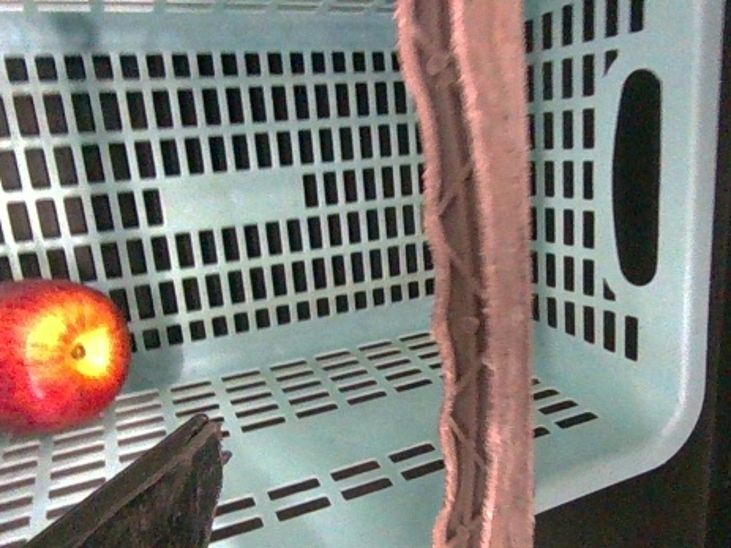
The apple at pixel column 32, row 352 lies at roughly 28 cm from the camera.
From the end effector fingertips to the light blue basket at pixel column 308, row 106 it is 32 cm.
With respect to the gripper tips, the lateral displacement of the apple at pixel column 32, row 352 is 18 cm to the left.
